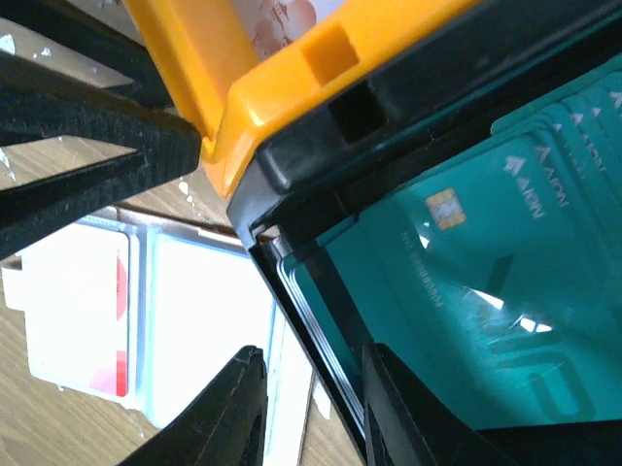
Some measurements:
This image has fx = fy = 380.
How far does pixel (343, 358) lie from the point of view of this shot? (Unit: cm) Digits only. 10.2
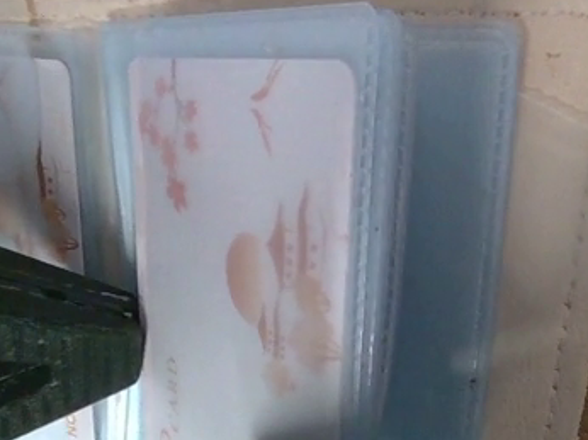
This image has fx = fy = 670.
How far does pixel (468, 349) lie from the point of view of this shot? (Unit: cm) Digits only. 9.4
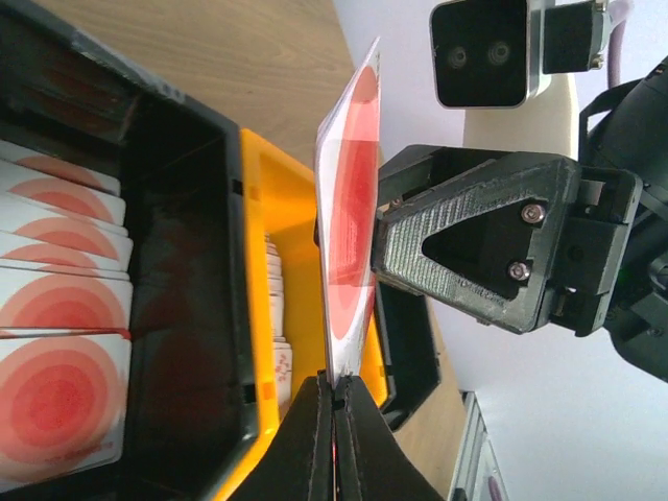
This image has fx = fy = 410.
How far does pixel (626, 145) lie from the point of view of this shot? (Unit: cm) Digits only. 19.1
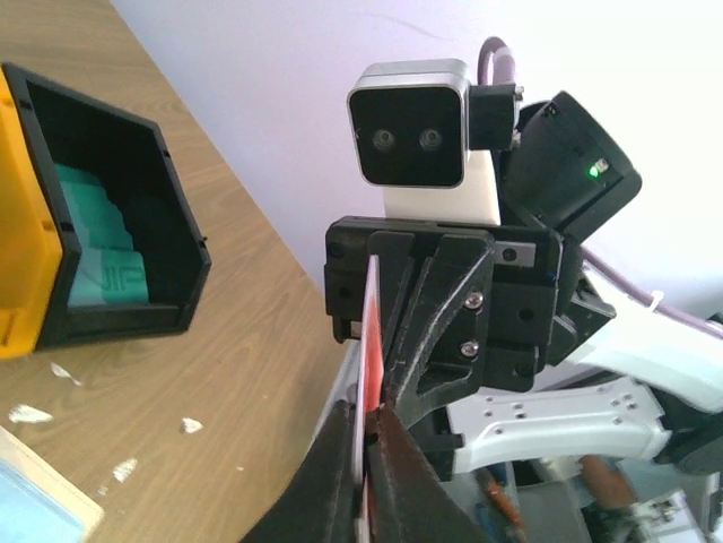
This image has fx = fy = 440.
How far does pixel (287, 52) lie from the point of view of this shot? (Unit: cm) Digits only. 59.4
